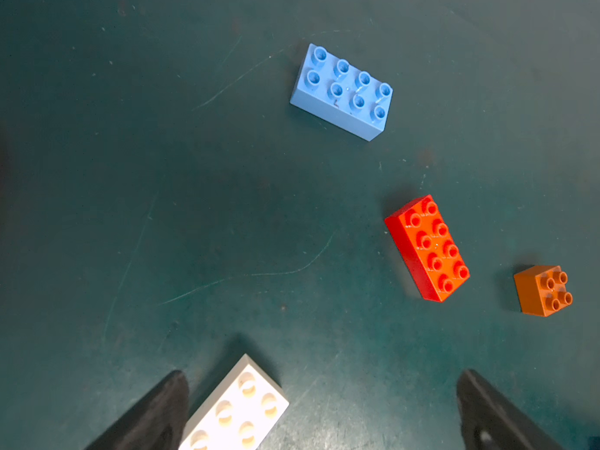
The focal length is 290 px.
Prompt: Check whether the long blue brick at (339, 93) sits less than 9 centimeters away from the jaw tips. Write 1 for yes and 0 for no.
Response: 0

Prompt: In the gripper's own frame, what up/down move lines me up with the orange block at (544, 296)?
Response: 5.9 centimeters down

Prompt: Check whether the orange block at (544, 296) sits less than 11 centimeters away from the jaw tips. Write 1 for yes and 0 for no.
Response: 0

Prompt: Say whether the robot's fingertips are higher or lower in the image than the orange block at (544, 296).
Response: lower

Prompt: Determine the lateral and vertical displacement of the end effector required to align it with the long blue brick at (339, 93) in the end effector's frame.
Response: 1.0 centimeters to the right; 7.7 centimeters up

